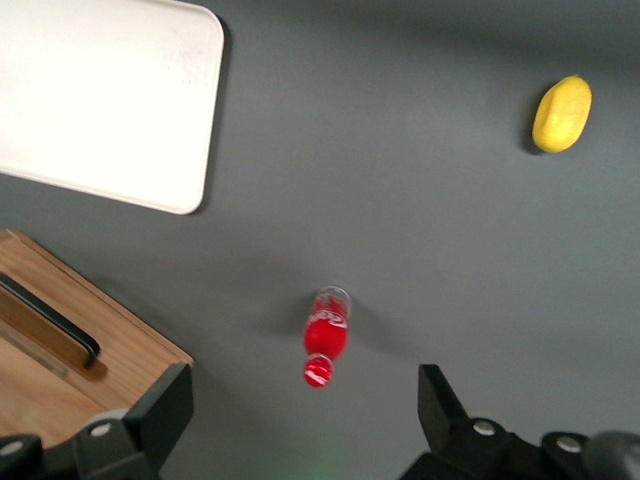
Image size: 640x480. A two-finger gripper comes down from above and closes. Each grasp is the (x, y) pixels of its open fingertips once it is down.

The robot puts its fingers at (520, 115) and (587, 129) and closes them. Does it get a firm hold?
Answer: Yes

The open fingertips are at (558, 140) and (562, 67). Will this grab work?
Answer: No

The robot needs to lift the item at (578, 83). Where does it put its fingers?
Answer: [[519, 121], [592, 113]]

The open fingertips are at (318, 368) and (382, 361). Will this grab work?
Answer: No

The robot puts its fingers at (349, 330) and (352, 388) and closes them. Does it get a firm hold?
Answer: No

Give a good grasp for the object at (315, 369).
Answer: [[296, 356], [342, 364]]

